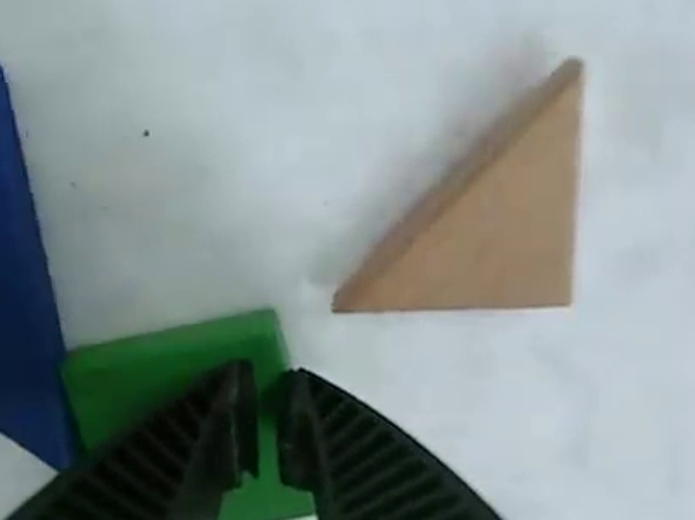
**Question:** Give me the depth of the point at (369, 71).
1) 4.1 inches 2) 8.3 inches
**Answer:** 1

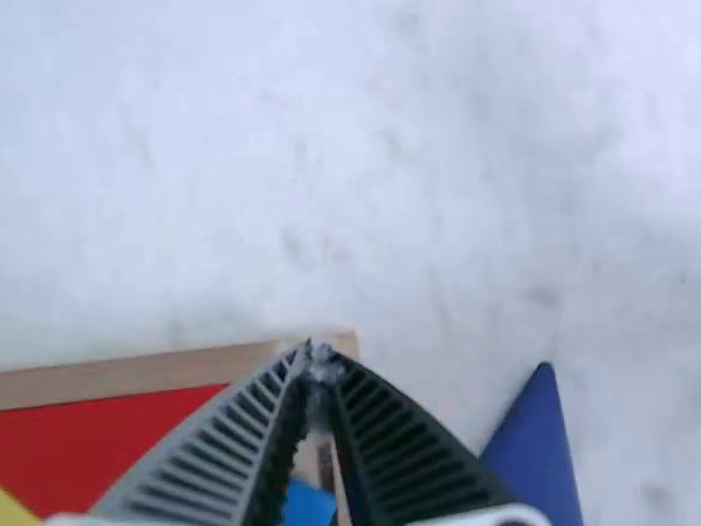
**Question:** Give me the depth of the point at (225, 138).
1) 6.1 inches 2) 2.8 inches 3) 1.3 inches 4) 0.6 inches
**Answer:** 1

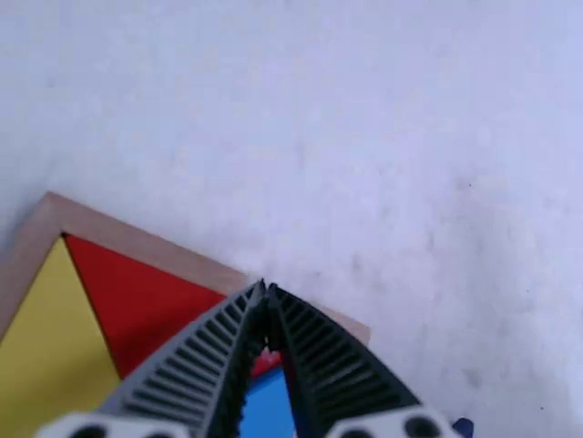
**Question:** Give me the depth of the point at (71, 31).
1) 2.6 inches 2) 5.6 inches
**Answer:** 2

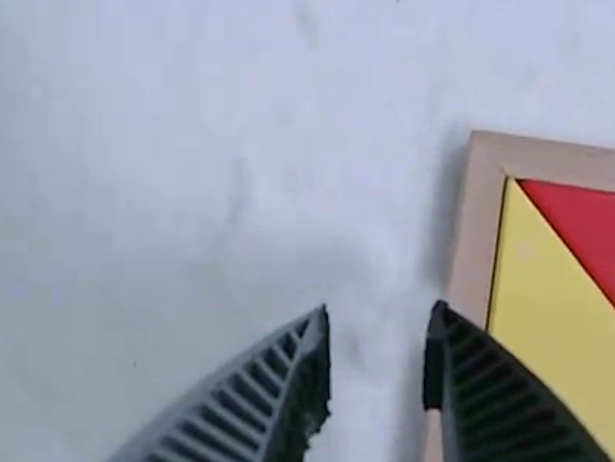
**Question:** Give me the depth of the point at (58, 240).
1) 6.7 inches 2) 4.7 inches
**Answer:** 1

